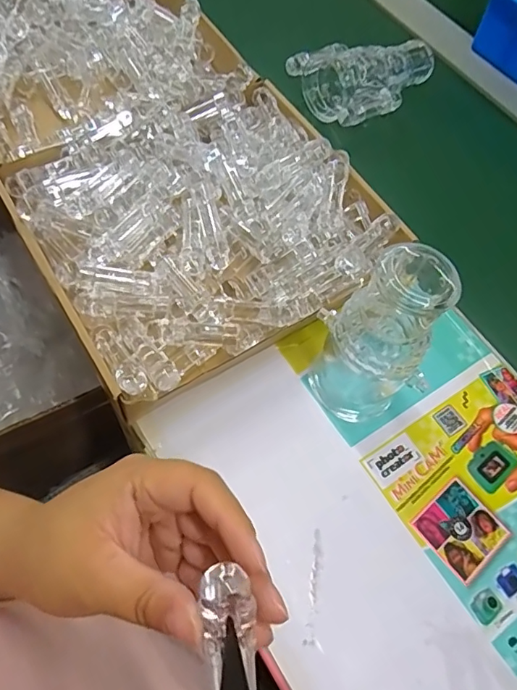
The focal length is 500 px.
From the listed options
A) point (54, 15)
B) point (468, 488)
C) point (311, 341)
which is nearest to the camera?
point (468, 488)

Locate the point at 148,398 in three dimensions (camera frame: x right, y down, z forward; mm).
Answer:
(-85, 42, 387)

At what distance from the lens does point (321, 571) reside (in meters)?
0.390

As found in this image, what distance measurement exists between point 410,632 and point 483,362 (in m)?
0.250

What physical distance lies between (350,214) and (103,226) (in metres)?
0.241

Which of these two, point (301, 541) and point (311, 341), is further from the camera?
point (311, 341)

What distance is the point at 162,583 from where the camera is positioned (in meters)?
0.198

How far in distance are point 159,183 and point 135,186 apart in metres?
0.025

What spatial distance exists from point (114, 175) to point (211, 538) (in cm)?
36.0

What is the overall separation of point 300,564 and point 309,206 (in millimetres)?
324

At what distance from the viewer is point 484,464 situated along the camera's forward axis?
0.443 m

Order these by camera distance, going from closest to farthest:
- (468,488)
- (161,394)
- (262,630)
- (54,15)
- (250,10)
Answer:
1. (262,630)
2. (161,394)
3. (468,488)
4. (54,15)
5. (250,10)

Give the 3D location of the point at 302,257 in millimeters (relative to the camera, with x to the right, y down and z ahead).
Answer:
(40, -80, 462)

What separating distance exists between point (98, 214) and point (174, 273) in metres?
0.085

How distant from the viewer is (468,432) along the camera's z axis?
455mm

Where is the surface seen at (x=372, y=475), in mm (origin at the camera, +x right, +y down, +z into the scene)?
(97, 112, 430)

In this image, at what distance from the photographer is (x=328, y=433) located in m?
0.429

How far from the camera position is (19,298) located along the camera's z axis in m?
0.666

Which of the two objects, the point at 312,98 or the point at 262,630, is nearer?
the point at 262,630

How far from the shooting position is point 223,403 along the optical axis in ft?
1.467

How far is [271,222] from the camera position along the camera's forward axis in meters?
0.472

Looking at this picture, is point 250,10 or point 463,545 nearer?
point 463,545

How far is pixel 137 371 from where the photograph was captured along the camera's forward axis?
0.397 metres
